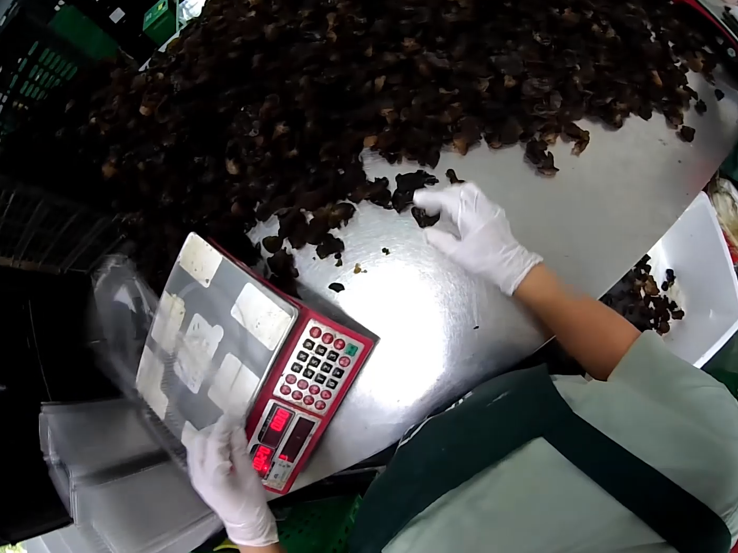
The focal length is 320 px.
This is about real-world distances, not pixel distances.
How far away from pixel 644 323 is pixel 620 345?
0.706m

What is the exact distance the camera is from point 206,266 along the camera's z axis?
15.80 inches

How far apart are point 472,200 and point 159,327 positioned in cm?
46.7

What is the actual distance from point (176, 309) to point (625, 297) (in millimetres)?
1092

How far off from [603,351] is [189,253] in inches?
22.32

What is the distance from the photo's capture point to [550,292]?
33.0 centimetres

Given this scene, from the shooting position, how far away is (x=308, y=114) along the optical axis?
1.463 feet

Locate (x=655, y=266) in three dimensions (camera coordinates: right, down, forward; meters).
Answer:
(0.882, -0.032, 0.711)

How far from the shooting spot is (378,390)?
1.445 ft

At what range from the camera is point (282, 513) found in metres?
0.488

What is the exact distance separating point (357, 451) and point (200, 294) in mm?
317

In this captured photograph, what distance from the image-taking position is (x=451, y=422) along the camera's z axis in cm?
27.8

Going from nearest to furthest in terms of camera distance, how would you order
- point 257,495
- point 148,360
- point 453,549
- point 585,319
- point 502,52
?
point 453,549 < point 257,495 < point 585,319 < point 502,52 < point 148,360

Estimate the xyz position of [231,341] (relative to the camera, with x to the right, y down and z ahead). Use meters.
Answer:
(-0.175, 0.082, 0.378)

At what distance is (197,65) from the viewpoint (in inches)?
15.14

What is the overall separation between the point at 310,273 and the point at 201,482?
32.9cm

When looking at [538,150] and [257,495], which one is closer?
[257,495]

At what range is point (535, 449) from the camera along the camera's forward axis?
19.5 centimetres

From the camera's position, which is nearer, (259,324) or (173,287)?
(259,324)

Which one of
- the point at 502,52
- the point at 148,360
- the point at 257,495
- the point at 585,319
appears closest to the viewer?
the point at 257,495

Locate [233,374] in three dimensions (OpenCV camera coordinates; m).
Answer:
(-0.173, 0.123, 0.370)

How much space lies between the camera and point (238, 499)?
0.816 feet

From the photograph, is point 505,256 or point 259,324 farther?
point 259,324
